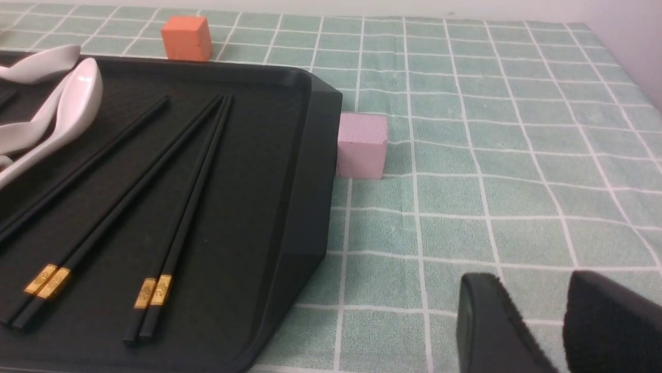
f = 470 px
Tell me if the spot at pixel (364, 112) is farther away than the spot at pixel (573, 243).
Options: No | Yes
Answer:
Yes
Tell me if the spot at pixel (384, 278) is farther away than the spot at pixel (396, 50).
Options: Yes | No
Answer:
No
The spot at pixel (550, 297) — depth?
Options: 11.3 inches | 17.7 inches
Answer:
11.3 inches
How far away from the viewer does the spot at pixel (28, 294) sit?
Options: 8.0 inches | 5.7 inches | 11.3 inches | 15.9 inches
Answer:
11.3 inches
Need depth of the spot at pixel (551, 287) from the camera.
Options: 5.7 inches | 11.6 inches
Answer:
11.6 inches
